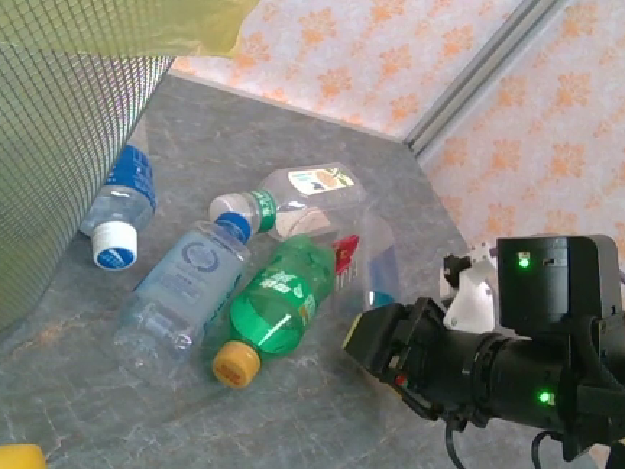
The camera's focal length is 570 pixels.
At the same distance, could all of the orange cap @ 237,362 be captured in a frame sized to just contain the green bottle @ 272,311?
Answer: yes
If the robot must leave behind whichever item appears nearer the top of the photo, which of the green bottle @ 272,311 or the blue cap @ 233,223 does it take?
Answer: the green bottle
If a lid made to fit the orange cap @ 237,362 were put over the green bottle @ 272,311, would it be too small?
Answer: yes
